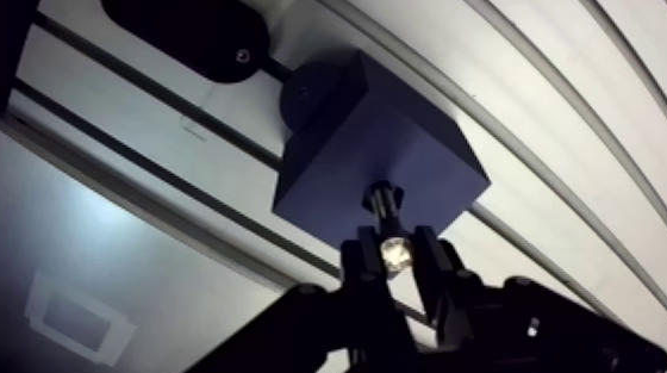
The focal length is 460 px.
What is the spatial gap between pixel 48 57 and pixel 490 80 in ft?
0.885

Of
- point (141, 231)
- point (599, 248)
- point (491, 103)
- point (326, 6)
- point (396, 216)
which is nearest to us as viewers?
point (396, 216)

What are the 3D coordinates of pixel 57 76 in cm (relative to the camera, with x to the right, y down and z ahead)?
(-17.3, -7.1, 24.4)

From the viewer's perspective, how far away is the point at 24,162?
0.854ft

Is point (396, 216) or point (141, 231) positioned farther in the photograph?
point (141, 231)

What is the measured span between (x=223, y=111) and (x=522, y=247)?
0.774 feet

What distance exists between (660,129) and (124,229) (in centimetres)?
38.4

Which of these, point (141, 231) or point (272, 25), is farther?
point (141, 231)

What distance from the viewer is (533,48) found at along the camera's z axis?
246mm

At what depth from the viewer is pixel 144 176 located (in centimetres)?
28.4

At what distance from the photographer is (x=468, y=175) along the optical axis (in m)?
0.203

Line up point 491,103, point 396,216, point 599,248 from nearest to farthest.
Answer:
point 396,216 → point 491,103 → point 599,248

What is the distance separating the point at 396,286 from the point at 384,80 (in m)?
0.173

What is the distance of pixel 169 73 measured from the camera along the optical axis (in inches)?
9.74

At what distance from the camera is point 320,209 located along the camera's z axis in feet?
0.695

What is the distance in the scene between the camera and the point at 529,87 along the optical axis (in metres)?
0.253

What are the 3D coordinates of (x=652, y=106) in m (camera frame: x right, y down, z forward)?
(0.219, -0.056, 0.255)

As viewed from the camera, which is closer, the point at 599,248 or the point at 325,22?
the point at 325,22

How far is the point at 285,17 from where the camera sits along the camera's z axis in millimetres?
234

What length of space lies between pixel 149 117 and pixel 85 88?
4.7 cm

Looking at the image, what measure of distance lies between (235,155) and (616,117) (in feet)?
0.824

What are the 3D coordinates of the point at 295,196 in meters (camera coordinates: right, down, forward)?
(-0.017, 0.004, 0.207)

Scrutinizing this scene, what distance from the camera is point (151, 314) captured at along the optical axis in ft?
1.098
